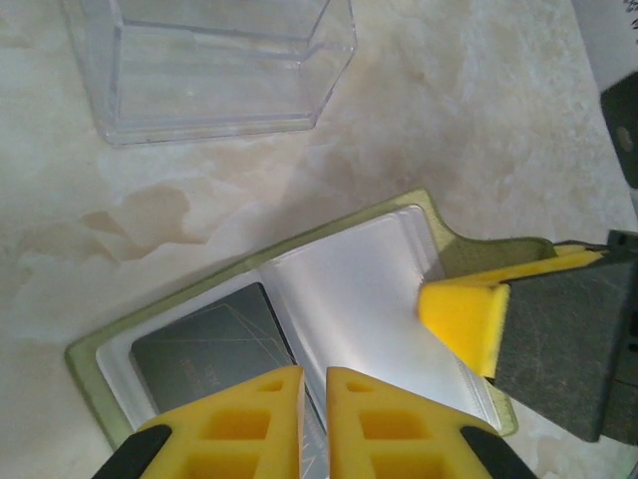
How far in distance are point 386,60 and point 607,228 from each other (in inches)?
13.47

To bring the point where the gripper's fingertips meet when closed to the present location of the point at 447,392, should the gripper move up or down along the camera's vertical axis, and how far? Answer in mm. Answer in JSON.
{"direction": "down", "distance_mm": 27}

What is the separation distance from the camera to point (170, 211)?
0.159 metres

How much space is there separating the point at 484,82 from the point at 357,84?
159 mm

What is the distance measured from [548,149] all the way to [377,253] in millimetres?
319

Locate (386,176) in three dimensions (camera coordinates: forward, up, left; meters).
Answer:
(0.237, 0.040, -0.045)

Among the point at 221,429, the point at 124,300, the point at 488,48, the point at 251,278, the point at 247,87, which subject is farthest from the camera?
the point at 488,48

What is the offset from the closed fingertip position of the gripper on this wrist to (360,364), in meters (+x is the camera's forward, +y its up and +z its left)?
(0.063, -0.014, -0.018)

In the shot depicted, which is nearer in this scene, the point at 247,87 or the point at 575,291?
the point at 575,291

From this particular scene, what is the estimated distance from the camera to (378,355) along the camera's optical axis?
15.7cm

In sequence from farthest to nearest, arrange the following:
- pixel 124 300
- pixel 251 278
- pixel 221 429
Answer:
pixel 251 278 > pixel 124 300 > pixel 221 429

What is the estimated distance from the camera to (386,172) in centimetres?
23.8

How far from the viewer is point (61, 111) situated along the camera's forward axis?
0.468 feet

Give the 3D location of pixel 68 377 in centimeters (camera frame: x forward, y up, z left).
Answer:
(12.9, -4.5, 8.1)

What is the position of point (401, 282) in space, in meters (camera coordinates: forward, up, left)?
(0.159, -0.016, -0.036)

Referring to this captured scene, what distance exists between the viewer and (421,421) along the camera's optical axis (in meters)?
0.068

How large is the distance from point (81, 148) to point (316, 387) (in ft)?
0.430

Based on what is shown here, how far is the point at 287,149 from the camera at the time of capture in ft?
0.652

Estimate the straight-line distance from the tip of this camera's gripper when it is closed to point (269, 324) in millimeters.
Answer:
72

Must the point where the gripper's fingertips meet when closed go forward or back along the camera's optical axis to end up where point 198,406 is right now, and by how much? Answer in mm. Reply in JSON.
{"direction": "back", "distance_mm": 24}

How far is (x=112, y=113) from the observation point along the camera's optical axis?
0.152 meters

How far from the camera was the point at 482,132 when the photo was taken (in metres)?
0.315

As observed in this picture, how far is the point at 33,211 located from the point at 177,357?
0.072m

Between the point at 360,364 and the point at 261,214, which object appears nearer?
the point at 360,364

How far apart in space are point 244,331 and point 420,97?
20.7 centimetres

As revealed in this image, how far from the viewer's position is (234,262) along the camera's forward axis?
171 millimetres

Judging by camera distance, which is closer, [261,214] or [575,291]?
[575,291]
